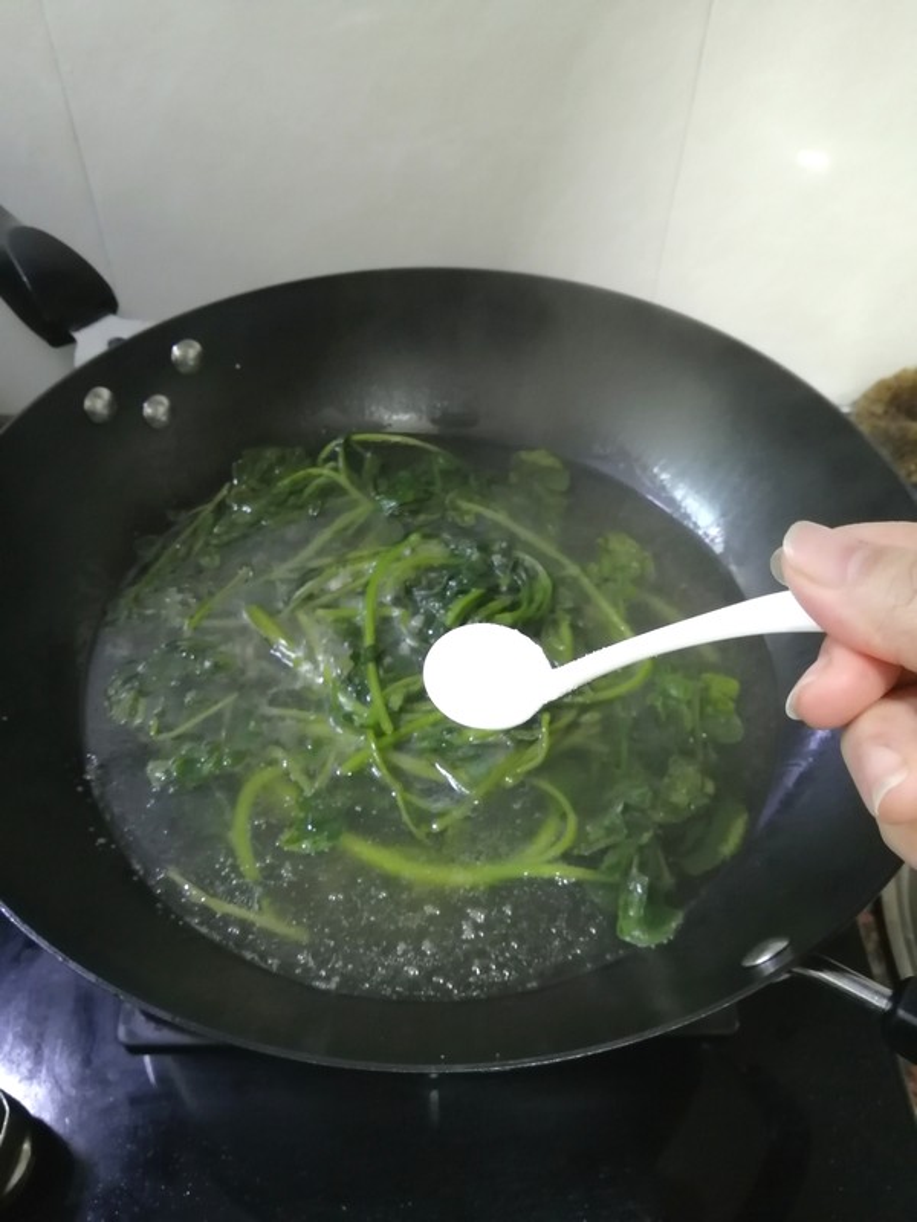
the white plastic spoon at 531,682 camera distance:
31 cm
